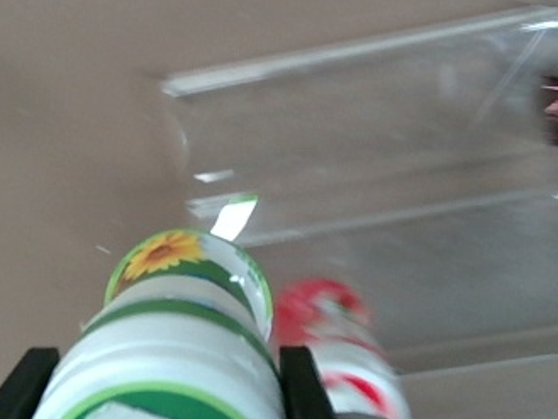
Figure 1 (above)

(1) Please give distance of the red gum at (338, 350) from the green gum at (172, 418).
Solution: Roughly 0.168 m.
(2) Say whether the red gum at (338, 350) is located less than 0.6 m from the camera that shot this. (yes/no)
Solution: Yes.
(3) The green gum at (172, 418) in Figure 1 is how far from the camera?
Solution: Roughly 0.125 m.
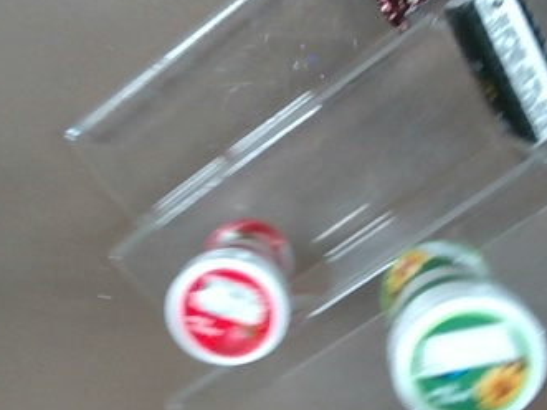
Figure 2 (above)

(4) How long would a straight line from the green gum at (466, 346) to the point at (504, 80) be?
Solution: Roughly 0.133 m.
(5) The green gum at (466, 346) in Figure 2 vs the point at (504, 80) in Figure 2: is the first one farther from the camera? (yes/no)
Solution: No.
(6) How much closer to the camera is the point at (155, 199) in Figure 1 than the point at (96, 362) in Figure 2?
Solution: 0.071 m.
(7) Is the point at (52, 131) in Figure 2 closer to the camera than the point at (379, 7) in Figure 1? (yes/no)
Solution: No.
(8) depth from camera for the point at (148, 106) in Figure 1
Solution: Roughly 0.409 m.
